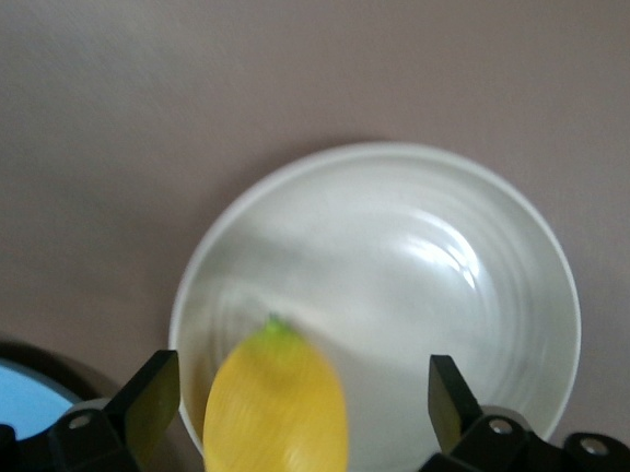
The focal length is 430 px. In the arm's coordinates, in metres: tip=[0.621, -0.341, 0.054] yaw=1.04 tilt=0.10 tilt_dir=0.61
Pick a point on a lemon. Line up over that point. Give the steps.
Lemon: pixel (277, 405)
Going straight down, the gripper lands at: (302, 324)
Gap right in the picture ≈ -0.011 m
Gap up in the picture ≈ -0.016 m
Picture right, in the arm's axes = (cos(yaw), sin(yaw)) = (cos(1.04), sin(1.04)) = (0.506, 0.862)
Picture up, in the arm's axes = (-sin(yaw), cos(yaw)) = (-0.862, 0.506)
Move = gap right * picture right + gap up * picture up = -0.011 * (0.506, 0.862) + (-0.016) * (-0.862, 0.506) = (0.008, -0.018) m
Target = tip + move = (0.621, -0.341) + (0.008, -0.018) = (0.629, -0.359) m
Length of the move = sqrt(0.008^2 + (-0.018)^2) = 0.01970 m
Lined up to begin with (within 0.02 m)? 0.01970 < 0.02, so yes
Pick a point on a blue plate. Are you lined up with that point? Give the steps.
Blue plate: pixel (12, 396)
Going straight down, the gripper lands at: (302, 324)
Gap right in the picture ≈ -0.143 m
Gap up in the picture ≈ -0.029 m
Picture right, in the arm's axes = (cos(yaw), sin(yaw)) = (cos(1.04), sin(1.04)) = (0.506, 0.862)
Picture up, in the arm's axes = (-sin(yaw), cos(yaw)) = (-0.862, 0.506)
Move = gap right * picture right + gap up * picture up = -0.143 * (0.506, 0.862) + (-0.029) * (-0.862, 0.506) = (-0.047, -0.138) m
Target = tip + move = (0.621, -0.341) + (-0.047, -0.138) = (0.574, -0.479) m
Length of the move = sqrt((-0.047)^2 + (-0.138)^2) = 0.146 m
Lined up (within 0.02 m)? 0.146 >= 0.02, so no
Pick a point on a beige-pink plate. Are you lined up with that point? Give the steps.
Beige-pink plate: pixel (416, 254)
Going straight down, the gripper lands at: (302, 324)
Gap right in the picture ≈ 0.057 m
Gap up in the picture ≈ 0.035 m
Picture right, in the arm's axes = (cos(yaw), sin(yaw)) = (cos(1.04), sin(1.04)) = (0.506, 0.862)
Picture up, in the arm's axes = (-sin(yaw), cos(yaw)) = (-0.862, 0.506)
Move = gap right * picture right + gap up * picture up = 0.057 * (0.506, 0.862) + 0.035 * (-0.862, 0.506) = (-0.001, 0.067) m
Target = tip + move = (0.621, -0.341) + (-0.001, 0.067) = (0.620, -0.274) m
Length of the move = sqrt((-0.001)^2 + 0.067^2) = 0.067 m
Lined up (within 0.02 m)? 0.067 >= 0.02, so no
